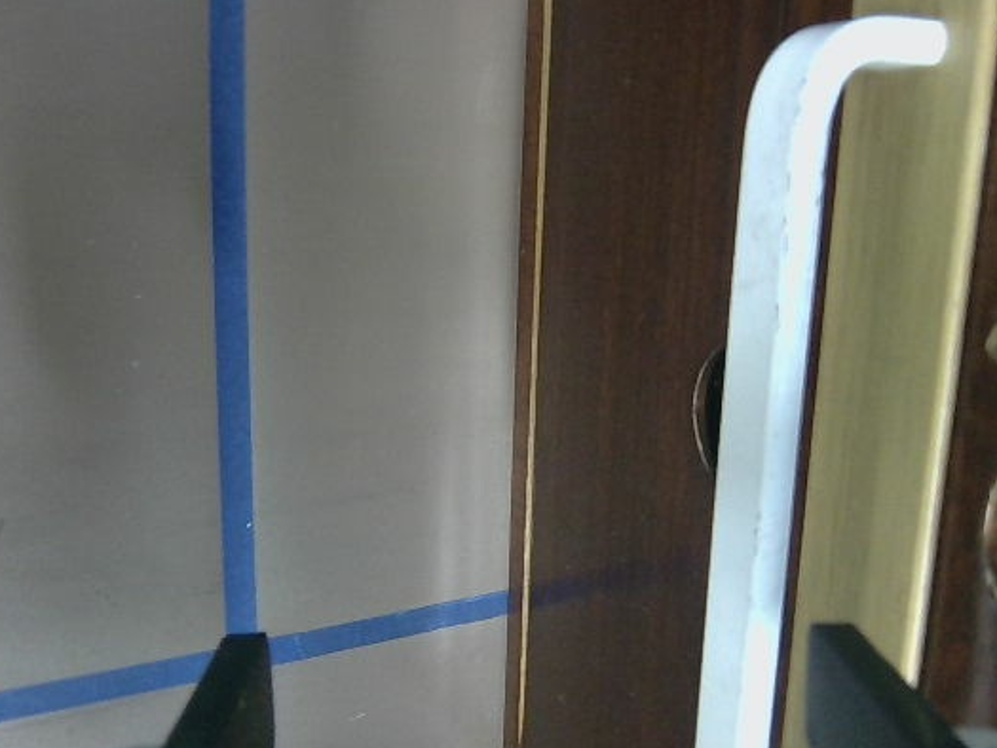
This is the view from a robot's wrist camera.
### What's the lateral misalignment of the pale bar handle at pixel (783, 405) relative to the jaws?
4.2 centimeters to the right, more or less.

